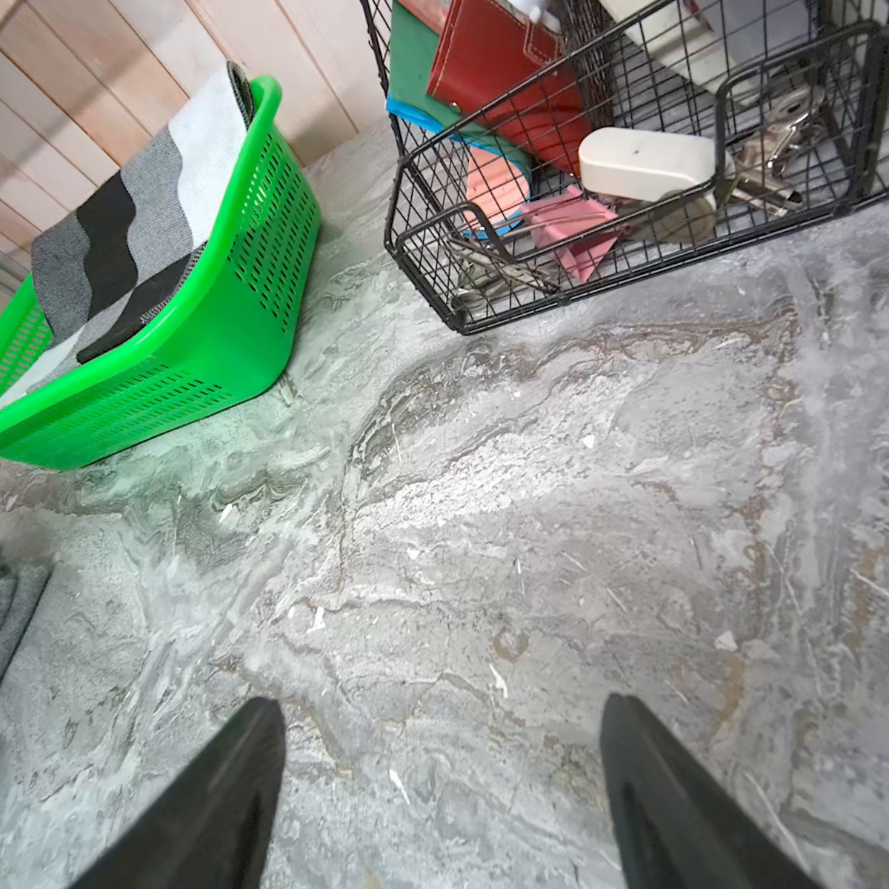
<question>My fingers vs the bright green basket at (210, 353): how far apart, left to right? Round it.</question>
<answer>16 centimetres to the left.</answer>
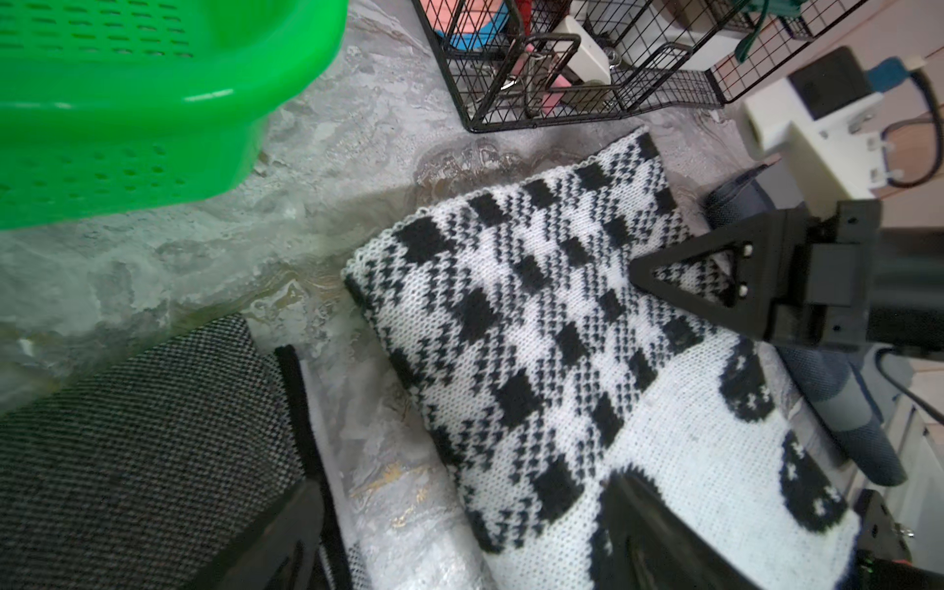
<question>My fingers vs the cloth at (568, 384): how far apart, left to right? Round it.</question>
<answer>6 centimetres to the right.</answer>
